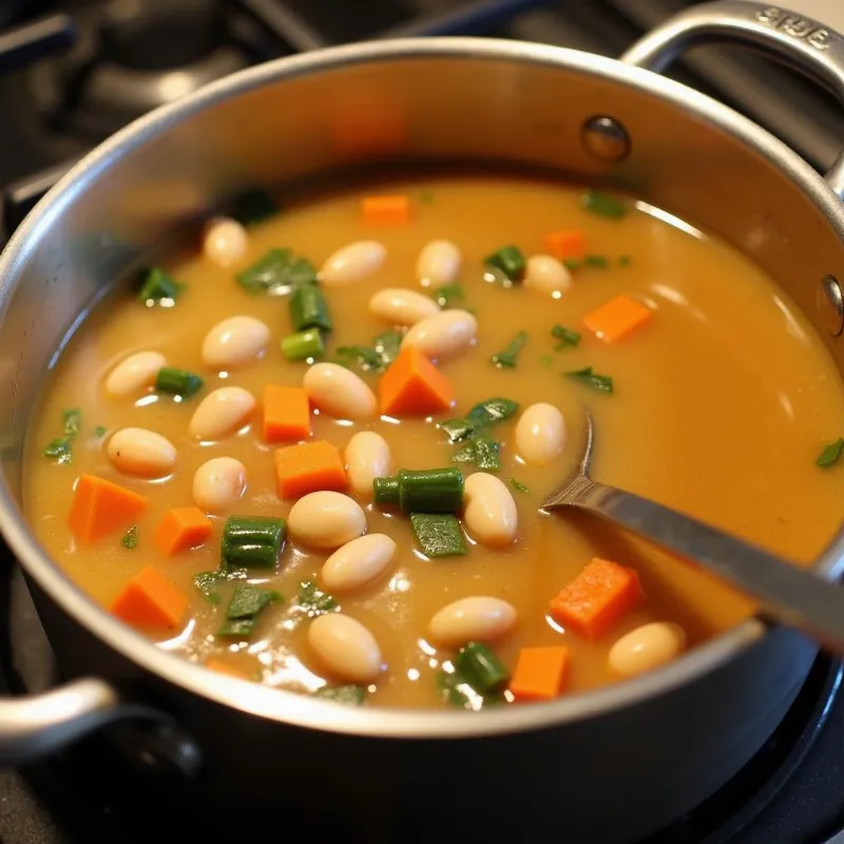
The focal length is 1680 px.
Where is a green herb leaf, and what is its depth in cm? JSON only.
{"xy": [276, 273], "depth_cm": 38.4}
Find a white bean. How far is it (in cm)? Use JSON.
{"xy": [472, 620], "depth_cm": 30.3}
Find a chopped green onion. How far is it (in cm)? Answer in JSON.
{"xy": [429, 490], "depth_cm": 32.3}
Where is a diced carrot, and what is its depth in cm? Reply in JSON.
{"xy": [596, 598], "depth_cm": 30.9}
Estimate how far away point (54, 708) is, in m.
0.25
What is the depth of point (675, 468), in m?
0.34
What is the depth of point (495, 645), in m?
0.31
